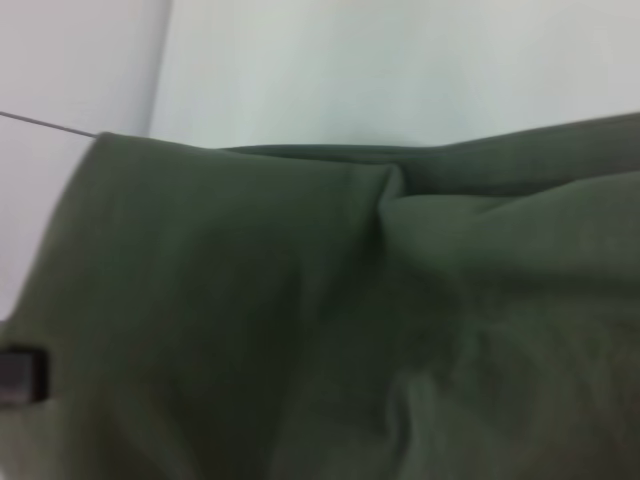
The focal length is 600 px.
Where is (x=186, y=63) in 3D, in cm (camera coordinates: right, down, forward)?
(-14.5, -18.6, 63.6)

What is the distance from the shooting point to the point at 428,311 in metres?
0.257

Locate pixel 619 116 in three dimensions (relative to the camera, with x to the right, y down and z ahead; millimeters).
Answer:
(100, -43, 209)

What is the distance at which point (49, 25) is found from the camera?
2.151 ft

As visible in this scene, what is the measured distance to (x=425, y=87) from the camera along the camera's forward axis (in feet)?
1.009

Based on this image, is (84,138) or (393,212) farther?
(84,138)

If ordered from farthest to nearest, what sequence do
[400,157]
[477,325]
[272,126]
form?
[272,126], [400,157], [477,325]

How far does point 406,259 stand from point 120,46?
1.839 feet

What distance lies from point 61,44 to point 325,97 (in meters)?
0.415

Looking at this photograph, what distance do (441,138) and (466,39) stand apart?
0.048 meters

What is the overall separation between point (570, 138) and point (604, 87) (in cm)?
2.3

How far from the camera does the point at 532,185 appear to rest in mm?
234

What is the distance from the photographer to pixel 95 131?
0.689 metres

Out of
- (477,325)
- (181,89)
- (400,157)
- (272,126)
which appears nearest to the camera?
(477,325)

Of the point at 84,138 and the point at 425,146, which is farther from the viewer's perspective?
the point at 84,138

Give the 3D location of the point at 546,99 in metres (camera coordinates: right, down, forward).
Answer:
(0.088, -0.057, 0.244)

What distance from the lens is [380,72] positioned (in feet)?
1.123

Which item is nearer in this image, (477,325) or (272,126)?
(477,325)

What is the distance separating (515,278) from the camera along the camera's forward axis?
220mm

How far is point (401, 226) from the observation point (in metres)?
0.265

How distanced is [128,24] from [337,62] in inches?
16.47

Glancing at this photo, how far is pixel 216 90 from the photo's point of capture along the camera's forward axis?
553mm

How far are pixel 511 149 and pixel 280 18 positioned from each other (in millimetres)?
281
